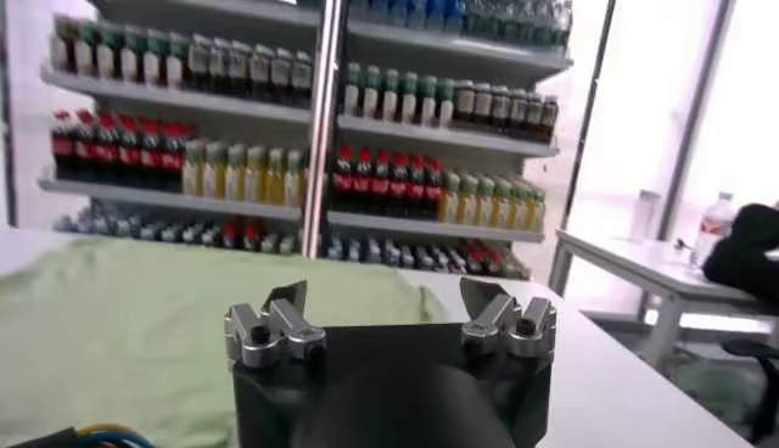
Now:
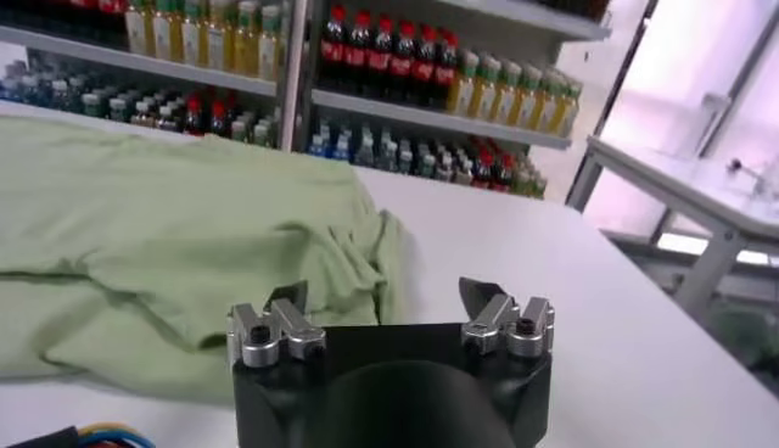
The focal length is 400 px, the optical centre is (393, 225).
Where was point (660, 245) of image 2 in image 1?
[646, 321]
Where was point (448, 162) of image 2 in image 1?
[444, 261]
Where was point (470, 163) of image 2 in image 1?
[462, 261]
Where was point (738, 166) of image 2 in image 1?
[682, 244]
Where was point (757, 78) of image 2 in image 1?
[687, 172]
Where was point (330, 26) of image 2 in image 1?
[340, 162]
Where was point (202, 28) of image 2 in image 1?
[241, 172]
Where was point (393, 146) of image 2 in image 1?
[396, 252]
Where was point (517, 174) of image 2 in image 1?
[504, 267]
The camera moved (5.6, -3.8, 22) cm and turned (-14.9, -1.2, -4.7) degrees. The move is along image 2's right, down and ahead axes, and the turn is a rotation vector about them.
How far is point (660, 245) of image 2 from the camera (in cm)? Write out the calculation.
In image 1: (646, 321)
Lens distortion: small
Corrected for the turn = (646, 321) rotated by (14.9, 1.2, 4.7) degrees = (645, 236)
Disparity in x = 645 − 660 = -15 px
Pixels from centre = 645 − 393 = 252 px
Depth = (focal length × move right − pixels from centre × move ahead) ÷ disparity = (400 × 5.6 − 252 × 22) ÷ (-15) = (2240 − 5544) ÷ (-15) = -3304 ÷ (-15) = 220.3 cm
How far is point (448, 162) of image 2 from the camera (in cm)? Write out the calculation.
In image 1: (444, 261)
Lens distortion: small
Corrected for the turn = (444, 261) rotated by (14.9, 1.2, 4.7) degrees = (454, 161)
Disparity in x = 454 − 448 = 6 px, too small to triangulate
Estimated depth ≈ 135.3 cm
